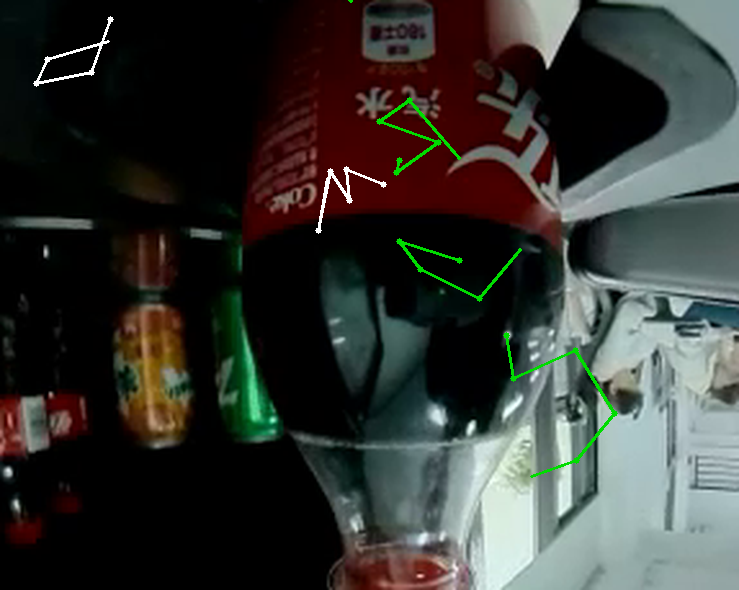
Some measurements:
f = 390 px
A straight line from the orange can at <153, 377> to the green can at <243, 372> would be 7.4 centimetres long.
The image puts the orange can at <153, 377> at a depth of 26.9 centimetres.
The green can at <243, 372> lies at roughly 26.4 centimetres from the camera.
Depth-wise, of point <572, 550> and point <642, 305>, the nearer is point <642, 305>.
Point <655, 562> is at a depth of 260.8 centimetres.
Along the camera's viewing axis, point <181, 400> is 28.2 centimetres out.
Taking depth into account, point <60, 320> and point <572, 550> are 287.8 centimetres apart.
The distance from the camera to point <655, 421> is 307.5 centimetres.
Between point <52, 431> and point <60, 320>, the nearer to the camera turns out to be point <52, 431>.
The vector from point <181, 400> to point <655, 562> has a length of 449.1 centimetres.
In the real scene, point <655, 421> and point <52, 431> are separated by 427.3 centimetres, point to point.
